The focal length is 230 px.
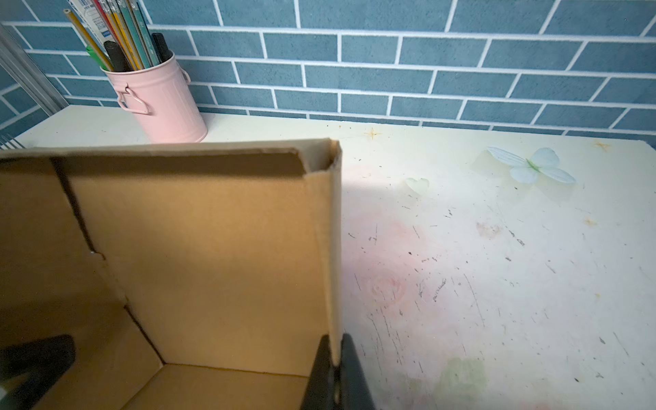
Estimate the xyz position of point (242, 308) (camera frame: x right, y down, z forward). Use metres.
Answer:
(-0.055, 0.053, 0.139)

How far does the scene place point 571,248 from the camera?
10.64 inches

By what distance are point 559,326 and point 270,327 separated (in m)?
0.266

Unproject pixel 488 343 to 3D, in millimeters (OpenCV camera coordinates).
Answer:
(141, 109, 210)

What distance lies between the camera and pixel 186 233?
12.1 cm

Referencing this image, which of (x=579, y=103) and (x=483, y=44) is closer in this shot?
(x=483, y=44)

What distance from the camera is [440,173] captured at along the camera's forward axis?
0.352m

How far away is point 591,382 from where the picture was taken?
0.629ft

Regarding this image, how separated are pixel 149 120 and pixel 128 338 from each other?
1.079 ft

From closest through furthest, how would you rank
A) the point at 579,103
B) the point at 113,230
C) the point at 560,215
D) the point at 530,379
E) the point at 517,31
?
1. the point at 113,230
2. the point at 530,379
3. the point at 560,215
4. the point at 517,31
5. the point at 579,103

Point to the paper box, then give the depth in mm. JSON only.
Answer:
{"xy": [199, 248], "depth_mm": 124}

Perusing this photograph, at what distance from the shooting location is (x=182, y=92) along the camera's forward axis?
0.362 metres

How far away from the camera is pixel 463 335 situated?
0.215 m

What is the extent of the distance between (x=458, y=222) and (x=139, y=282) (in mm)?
319

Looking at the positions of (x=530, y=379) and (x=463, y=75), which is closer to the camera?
(x=530, y=379)

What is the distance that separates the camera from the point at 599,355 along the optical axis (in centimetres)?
20.3

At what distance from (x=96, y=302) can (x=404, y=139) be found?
1.368ft

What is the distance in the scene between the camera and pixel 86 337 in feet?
0.433
